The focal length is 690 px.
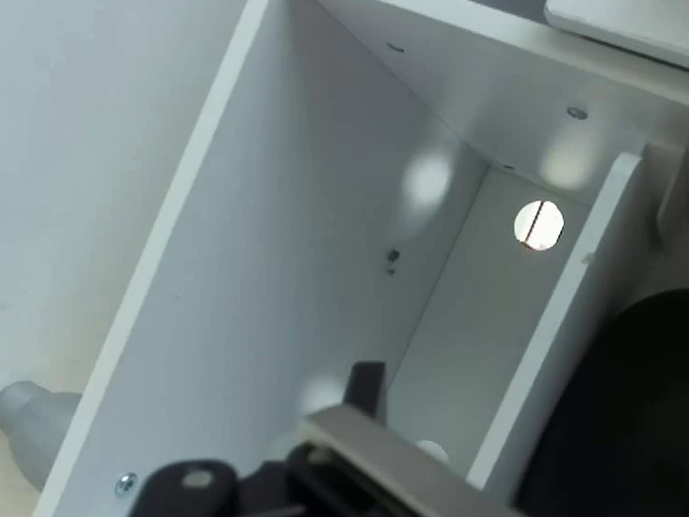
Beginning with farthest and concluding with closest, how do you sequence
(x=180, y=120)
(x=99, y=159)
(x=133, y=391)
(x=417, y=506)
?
(x=180, y=120), (x=99, y=159), (x=133, y=391), (x=417, y=506)

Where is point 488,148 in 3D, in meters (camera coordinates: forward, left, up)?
(0.425, -0.090, 0.069)

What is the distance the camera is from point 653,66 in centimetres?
19.0

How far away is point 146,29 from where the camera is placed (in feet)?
1.026

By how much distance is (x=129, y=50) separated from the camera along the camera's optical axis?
31.0 cm

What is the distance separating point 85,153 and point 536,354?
21.3 cm

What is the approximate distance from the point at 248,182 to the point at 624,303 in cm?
16.1

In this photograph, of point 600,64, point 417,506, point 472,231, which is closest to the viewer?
point 417,506

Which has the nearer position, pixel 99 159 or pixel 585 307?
pixel 585 307

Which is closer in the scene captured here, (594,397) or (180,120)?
(594,397)

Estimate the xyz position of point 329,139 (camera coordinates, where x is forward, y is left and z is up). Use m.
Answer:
(0.322, 0.006, 0.054)

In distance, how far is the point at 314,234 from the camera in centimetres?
34.5

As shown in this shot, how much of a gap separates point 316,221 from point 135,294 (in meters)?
0.102

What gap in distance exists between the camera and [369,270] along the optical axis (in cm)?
40.8

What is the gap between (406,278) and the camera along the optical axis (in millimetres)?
453

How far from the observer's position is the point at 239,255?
0.994ft

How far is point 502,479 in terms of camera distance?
0.214 m

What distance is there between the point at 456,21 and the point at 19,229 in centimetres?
19.5

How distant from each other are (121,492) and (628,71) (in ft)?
0.830

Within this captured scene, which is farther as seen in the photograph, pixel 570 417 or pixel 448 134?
pixel 448 134

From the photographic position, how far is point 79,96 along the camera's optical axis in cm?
30.1

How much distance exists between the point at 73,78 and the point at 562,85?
7.55 inches

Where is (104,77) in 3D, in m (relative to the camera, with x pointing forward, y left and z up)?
(0.306, 0.097, 0.074)
